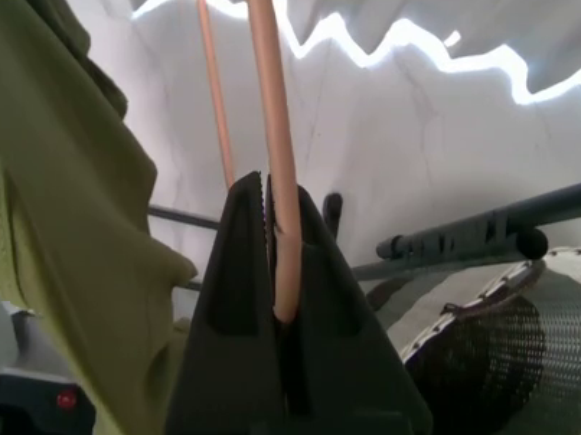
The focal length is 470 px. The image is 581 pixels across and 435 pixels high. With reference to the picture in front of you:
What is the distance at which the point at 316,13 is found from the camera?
116.2 centimetres

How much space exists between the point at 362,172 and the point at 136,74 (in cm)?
61.7

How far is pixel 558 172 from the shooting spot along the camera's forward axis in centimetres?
127.2

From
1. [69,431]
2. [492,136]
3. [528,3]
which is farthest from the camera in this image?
[492,136]

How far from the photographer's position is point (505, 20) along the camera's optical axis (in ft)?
3.71

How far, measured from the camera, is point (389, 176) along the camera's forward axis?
3.925 feet

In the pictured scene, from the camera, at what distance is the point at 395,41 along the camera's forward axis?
4.048ft

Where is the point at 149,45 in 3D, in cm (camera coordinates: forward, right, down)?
(113.2, -35.8, -44.0)

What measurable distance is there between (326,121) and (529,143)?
20.82 inches

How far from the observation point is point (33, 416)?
0.70 m

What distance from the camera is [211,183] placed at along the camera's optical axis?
1.10m

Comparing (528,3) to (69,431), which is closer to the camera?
(69,431)

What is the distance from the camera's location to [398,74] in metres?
1.24

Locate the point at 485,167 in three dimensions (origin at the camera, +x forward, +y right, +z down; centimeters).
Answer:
(123.8, 48.5, -12.7)

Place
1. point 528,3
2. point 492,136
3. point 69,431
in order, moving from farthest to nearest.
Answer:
1. point 492,136
2. point 528,3
3. point 69,431

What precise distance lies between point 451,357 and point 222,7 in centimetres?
99.9

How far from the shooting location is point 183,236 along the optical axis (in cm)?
107.1

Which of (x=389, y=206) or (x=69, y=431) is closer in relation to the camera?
(x=69, y=431)

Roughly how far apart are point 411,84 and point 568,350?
27.36 inches

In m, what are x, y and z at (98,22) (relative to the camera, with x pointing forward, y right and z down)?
(1.121, -0.490, -0.503)

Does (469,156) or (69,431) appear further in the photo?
(469,156)

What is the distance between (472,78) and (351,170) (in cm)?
41.8

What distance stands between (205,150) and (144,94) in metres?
0.21
